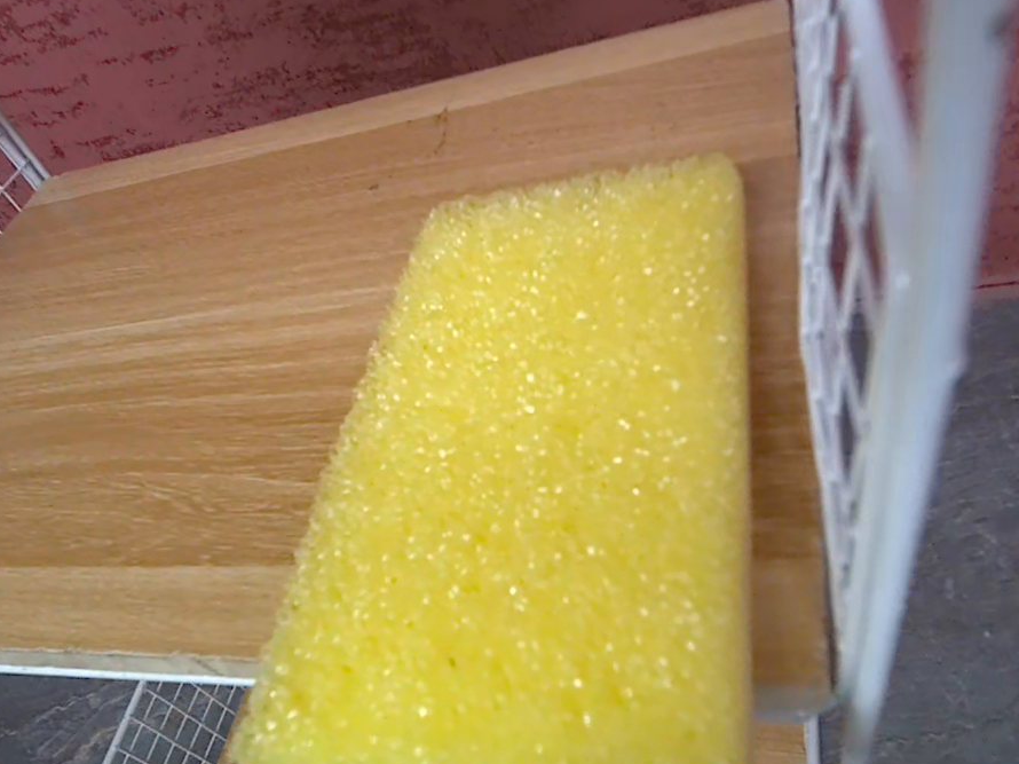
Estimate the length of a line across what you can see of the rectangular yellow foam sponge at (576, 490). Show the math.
True size ≈ 6.9 cm
Endpoints: (320, 485), (749, 495)
Apparent size = √((749 − 320)² + (495 − 485)²) = 429 px
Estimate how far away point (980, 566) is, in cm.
36.6
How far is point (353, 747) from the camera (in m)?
0.101
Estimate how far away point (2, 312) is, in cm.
25.7
